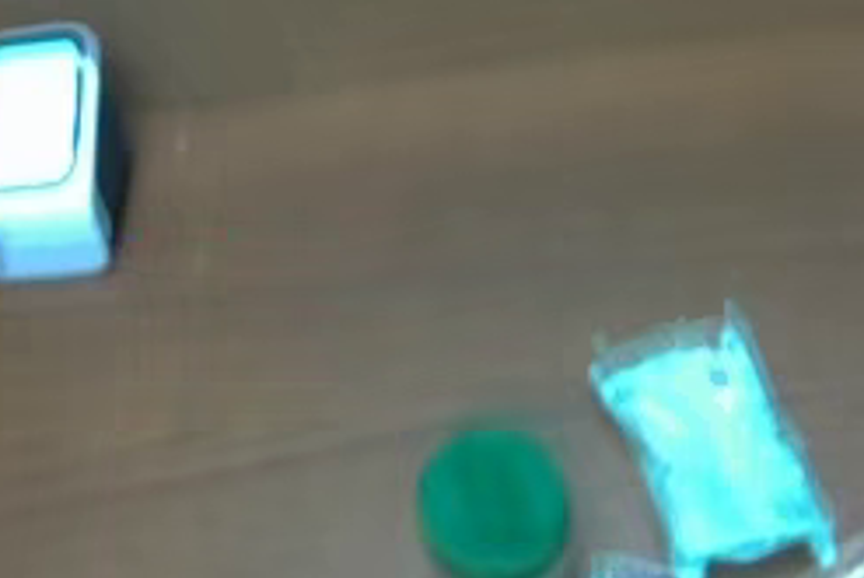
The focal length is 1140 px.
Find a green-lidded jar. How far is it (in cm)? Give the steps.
Position in the image: (491, 485)
Endpoints: (426, 536), (569, 528)
Size in pixels = sqrt((569 - 426)**2 + (536 - 528)**2) = 143 px
Real size ~ 6.0 cm
Depth = focal length * real size / size in pixels = 1140 * 6.0 / 143 = 47.8 cm
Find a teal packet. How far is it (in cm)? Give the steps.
Position in the image: (683, 394)
Endpoints: (648, 486), (789, 424)
Size in pixels = sqrt((789 - 648)**2 + (486 - 424)**2) = 154 px
Real size ~ 7.3 cm
Depth = focal length * real size / size in pixels = 1140 * 7.3 / 154 = 54.0 cm
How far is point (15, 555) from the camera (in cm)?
61.2
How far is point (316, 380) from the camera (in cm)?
63.9
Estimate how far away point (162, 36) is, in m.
0.760
